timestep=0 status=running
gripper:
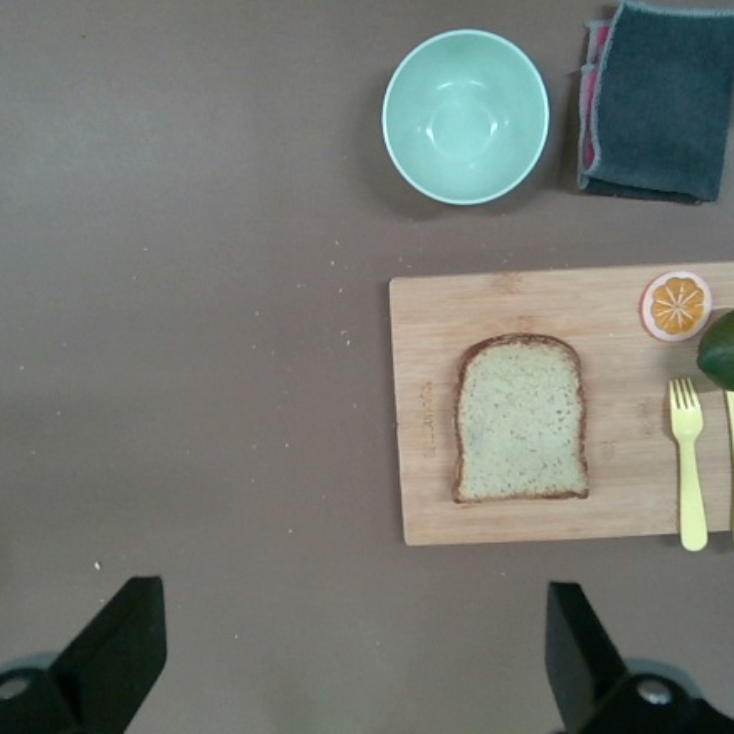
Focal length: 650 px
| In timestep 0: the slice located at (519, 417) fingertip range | 16 in |
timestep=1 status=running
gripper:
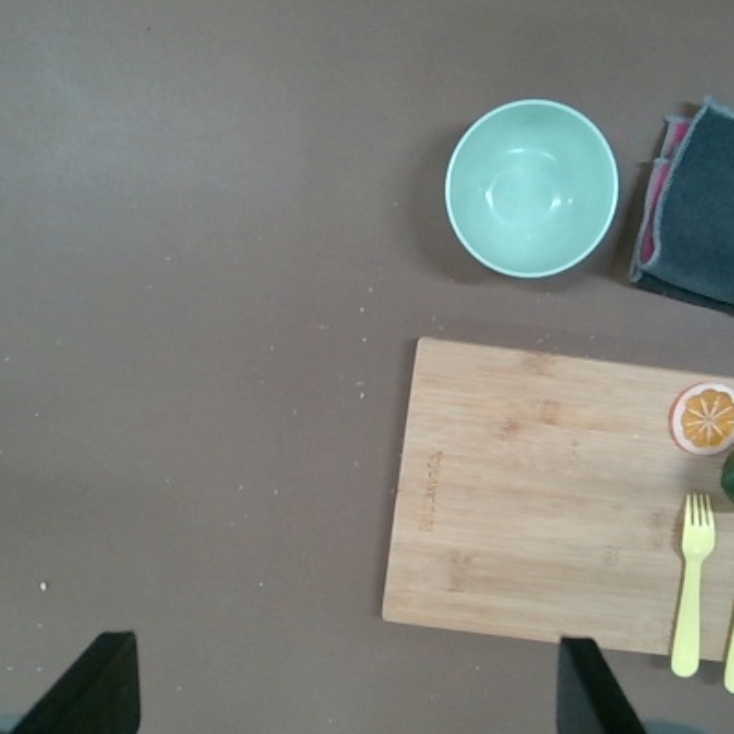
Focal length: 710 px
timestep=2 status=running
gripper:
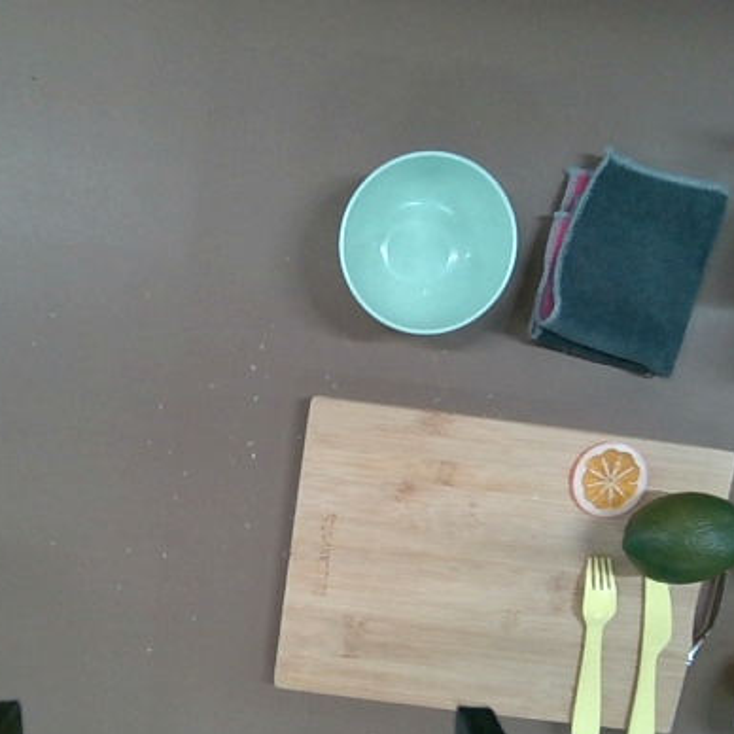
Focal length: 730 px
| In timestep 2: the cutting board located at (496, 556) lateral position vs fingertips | right by 7 in |
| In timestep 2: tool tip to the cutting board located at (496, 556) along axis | 16 in |
